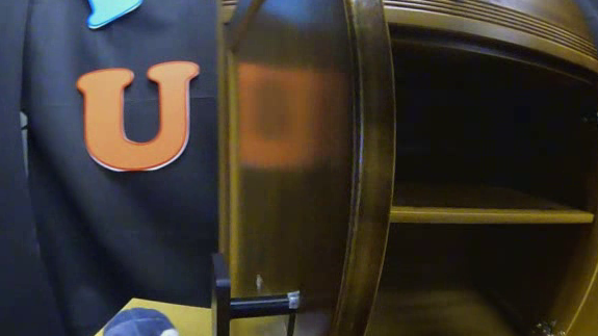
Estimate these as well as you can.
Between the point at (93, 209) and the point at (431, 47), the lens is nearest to the point at (431, 47).
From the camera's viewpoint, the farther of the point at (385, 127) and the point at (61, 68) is the point at (61, 68).
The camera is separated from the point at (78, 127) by 601 millimeters.
